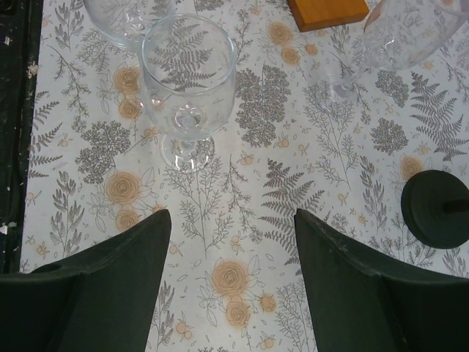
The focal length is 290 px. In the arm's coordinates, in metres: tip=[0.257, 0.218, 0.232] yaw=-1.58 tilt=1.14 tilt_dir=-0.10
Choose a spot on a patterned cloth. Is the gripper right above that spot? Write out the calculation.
Patterned cloth: at (290, 154)
Where the gripper would land: (201, 238)
Error right in the picture ≈ 0.120 m
Error up in the picture ≈ 0.117 m
Picture right, in the arm's axes = (cos(yaw), sin(yaw)) = (cos(-1.58), sin(-1.58)) = (-0.009, -1.000)
Picture up, in the arm's axes = (-sin(yaw), cos(yaw)) = (1.000, -0.009)
Move = error right * picture right + error up * picture up = 0.120 * (-0.009, -1.000) + 0.117 * (1.000, -0.009) = (0.116, -0.121) m
Target = tip + move = (0.257, 0.218) + (0.116, -0.121) = (0.373, 0.097) m
Distance to move = sqrt(0.116^2 + (-0.121)^2) = 0.168 m
Lined up (within 0.02 m)? 0.168 >= 0.02, so no
